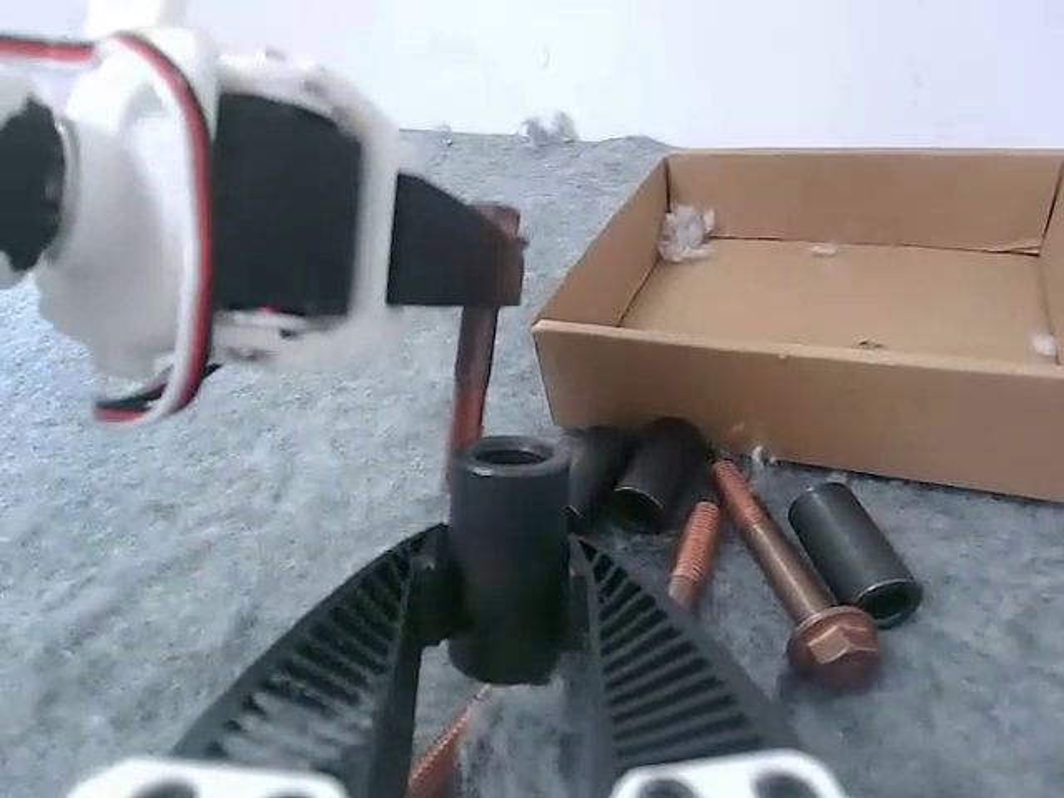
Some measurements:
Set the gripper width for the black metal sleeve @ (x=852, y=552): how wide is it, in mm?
19 mm.
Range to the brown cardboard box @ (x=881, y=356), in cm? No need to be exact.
19 cm.
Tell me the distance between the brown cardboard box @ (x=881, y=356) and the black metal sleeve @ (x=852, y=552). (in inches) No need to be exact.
2 in.
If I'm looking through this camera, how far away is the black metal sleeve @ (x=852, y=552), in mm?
182 mm.
